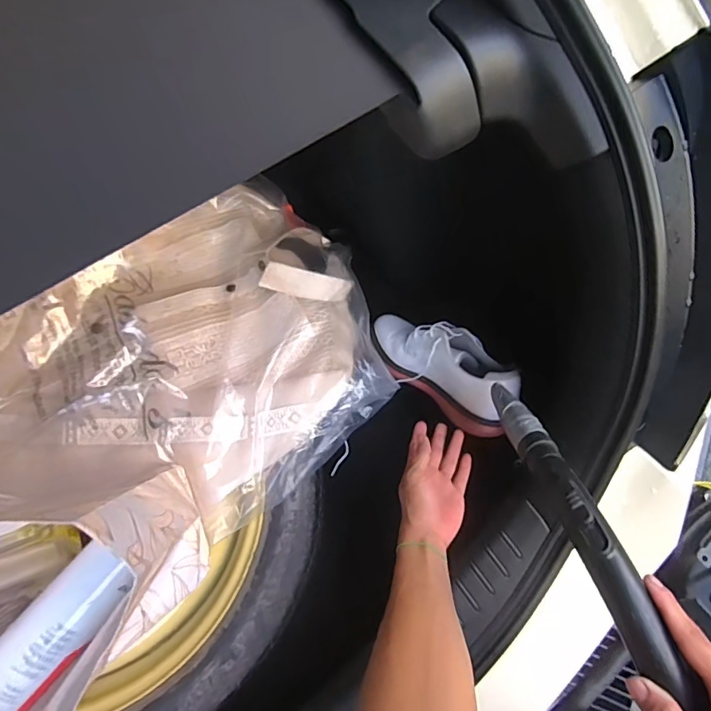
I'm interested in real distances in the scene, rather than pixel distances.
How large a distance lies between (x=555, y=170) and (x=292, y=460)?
1.576 ft

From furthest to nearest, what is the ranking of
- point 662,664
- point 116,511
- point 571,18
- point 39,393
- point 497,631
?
point 39,393, point 497,631, point 116,511, point 571,18, point 662,664

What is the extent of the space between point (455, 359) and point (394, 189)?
11.01 inches

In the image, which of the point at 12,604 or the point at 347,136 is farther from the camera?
the point at 347,136

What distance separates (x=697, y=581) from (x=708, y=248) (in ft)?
2.102

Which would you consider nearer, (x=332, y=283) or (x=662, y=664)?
(x=662, y=664)

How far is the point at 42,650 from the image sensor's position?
531 millimetres

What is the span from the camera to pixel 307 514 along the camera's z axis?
66.0 centimetres

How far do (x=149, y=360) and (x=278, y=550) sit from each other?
1.006 ft

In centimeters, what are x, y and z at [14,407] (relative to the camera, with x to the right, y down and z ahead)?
(-41.8, 6.7, 67.8)

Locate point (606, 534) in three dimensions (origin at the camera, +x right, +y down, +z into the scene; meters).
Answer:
(0.199, 0.142, 0.355)

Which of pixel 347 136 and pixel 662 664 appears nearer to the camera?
pixel 662 664

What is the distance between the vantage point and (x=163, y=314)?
0.733 meters

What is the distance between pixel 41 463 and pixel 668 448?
29.49 inches

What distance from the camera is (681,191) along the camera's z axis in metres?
0.385

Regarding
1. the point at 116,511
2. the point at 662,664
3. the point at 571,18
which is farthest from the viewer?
the point at 116,511

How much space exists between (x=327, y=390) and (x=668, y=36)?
510 mm

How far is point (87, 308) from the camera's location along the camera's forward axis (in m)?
0.742

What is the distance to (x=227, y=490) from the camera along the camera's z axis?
62.3 cm

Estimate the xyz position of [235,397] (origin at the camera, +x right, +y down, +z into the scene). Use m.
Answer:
(-0.148, 0.056, 0.654)

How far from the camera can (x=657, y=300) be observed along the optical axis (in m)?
0.394

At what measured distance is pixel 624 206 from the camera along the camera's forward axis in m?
0.379

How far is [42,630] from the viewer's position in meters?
0.535
